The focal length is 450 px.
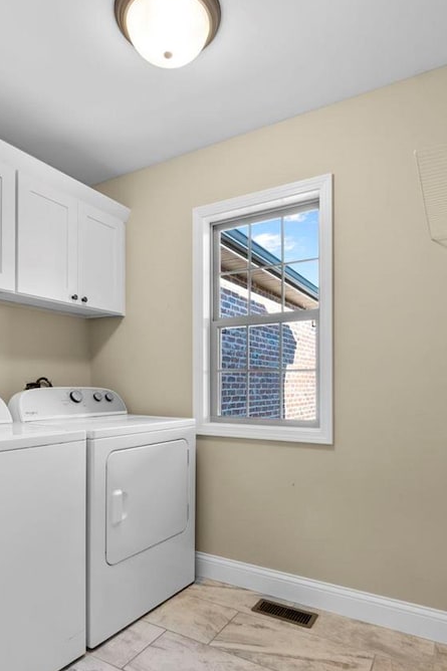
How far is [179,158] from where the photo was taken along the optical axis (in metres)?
2.87

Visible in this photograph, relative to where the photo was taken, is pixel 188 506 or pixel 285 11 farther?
pixel 188 506

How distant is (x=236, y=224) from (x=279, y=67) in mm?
812

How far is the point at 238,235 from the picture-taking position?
277 centimetres

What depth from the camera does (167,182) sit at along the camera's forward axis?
289 centimetres

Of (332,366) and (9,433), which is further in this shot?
(332,366)

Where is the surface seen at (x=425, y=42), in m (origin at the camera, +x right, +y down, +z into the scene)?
(0.82, -1.18, 2.05)

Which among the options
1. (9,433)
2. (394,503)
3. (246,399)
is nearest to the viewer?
(9,433)

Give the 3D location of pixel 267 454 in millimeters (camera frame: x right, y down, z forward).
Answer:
(238, 655, 2384)

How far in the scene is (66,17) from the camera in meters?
1.83

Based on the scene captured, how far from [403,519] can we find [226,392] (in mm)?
1181

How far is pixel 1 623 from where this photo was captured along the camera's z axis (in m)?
1.38

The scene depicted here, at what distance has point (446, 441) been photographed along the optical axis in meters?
1.97

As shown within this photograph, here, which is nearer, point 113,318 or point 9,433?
point 9,433

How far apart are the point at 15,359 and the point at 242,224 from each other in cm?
154

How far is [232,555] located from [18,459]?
4.74ft

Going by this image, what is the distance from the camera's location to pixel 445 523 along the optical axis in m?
1.93

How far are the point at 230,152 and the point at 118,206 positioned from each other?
77 centimetres

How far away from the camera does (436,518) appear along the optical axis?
1953 mm

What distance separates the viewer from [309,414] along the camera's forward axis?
8.07 feet

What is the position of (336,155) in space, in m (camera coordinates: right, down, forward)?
(0.55, -0.87, 2.38)

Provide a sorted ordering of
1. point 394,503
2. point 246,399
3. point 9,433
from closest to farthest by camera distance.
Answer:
point 9,433
point 394,503
point 246,399

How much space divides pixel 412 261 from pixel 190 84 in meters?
1.31
